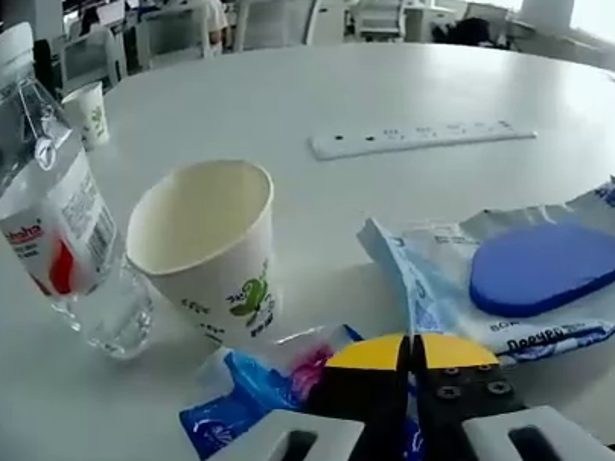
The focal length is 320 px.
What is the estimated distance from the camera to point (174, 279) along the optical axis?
113 millimetres

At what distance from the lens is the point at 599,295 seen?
0.378ft

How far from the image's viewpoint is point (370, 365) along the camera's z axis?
86 millimetres

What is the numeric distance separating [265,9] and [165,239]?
57.20 inches

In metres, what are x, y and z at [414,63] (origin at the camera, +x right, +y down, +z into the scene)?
(0.213, -0.358, 0.593)

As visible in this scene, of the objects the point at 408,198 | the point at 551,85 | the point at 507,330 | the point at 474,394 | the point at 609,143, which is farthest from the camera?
the point at 551,85

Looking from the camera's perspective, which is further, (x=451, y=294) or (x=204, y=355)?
(x=204, y=355)

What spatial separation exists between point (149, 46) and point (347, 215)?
7.226 feet

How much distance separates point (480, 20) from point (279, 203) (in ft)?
8.427

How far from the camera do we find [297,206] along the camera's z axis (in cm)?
25.8

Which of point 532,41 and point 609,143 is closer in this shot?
point 609,143

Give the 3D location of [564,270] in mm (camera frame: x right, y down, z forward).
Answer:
(135, 26, 132)

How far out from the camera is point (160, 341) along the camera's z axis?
6.90 inches

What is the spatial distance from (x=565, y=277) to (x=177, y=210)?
0.667 feet

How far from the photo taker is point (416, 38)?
2.567 meters

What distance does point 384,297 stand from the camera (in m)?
0.186

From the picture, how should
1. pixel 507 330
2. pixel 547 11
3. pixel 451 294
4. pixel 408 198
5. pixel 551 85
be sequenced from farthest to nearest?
pixel 547 11 → pixel 551 85 → pixel 408 198 → pixel 451 294 → pixel 507 330

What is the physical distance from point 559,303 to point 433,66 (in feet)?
1.990

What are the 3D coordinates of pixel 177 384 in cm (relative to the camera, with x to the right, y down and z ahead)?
(-7.8, 8.4, 15.5)

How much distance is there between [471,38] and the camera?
191.8 cm

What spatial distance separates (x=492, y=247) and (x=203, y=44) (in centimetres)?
209.1

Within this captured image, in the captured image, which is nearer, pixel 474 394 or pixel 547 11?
pixel 474 394

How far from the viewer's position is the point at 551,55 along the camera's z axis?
154.0cm
